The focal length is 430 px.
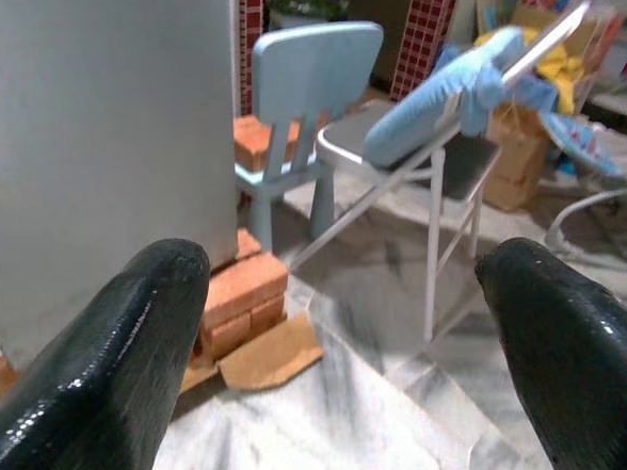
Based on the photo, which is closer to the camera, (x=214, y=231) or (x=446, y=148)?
(x=214, y=231)

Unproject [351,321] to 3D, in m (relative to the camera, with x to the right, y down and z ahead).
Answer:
(0.097, 0.220, 1.099)

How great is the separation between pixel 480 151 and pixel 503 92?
39.3 centimetres

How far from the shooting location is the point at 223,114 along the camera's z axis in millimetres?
732

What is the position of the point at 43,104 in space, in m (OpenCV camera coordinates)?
(-0.326, -0.157, 0.515)

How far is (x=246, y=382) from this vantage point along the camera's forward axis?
89.8cm

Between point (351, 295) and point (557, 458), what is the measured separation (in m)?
1.099

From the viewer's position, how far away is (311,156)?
114.0cm

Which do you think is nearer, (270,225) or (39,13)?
(39,13)

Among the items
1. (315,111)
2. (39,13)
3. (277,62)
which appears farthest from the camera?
(315,111)

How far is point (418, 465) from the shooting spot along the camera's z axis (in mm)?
839

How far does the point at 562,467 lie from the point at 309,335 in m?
0.943

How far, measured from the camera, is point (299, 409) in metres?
0.899

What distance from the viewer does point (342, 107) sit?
1068 mm

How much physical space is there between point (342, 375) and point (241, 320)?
26.4cm

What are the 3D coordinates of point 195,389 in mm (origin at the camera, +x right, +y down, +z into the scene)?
(-251, 329, 913)

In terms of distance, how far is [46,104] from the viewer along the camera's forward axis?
0.518m

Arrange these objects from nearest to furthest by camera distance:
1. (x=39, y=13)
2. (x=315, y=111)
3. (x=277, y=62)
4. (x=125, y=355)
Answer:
(x=125, y=355), (x=39, y=13), (x=277, y=62), (x=315, y=111)

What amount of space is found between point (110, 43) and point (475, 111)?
1.841 feet

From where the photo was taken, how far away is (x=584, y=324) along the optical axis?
0.068 meters

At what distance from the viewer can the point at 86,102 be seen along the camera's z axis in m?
0.551

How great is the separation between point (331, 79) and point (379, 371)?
676mm
